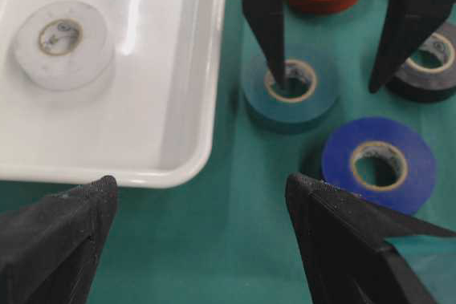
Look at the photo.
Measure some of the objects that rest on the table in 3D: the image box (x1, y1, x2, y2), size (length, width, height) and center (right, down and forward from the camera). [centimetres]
blue tape roll: [242, 45, 339, 131]; [7.0, 6.9, 1.7]; [4.7, -4.6, 38.6] cm

